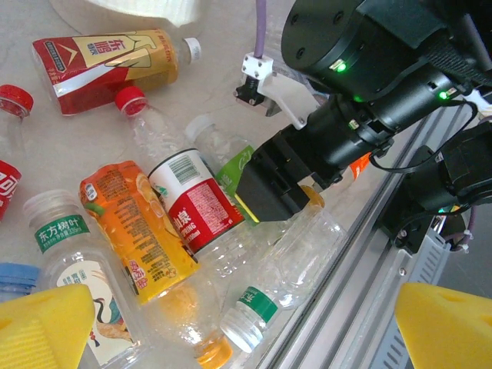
Q: Compared with the red-and-gold bottle at x=108, y=58, which side edge of the frame is the red-label bottle at x=196, y=203 farther from, left or right?
A: left
Q: In a list sorted by increasing x-coordinate, would an object exactly at the image centre come after or before the orange bottle at x=134, y=223?
A: after
Q: Suppose the image is mirrored so that its top and bottom trade places. Is the red-and-gold bottle at x=108, y=58 then on the left or right side?
A: left
Q: From the camera's perspective, should a hand pushing the red-label bottle at x=196, y=203 sideways away from the gripper start on its left or right side?
A: right
Q: Which of left or right would make the claim 'the orange bottle at x=134, y=223 isn't on the gripper's ___' a lie, judging by the camera view?
A: left
Q: Sorting by position in the frame with the lowest in the image listed first, which of the red-and-gold bottle at x=108, y=58 or the red-label bottle at x=196, y=203 comes first?
A: the red-label bottle
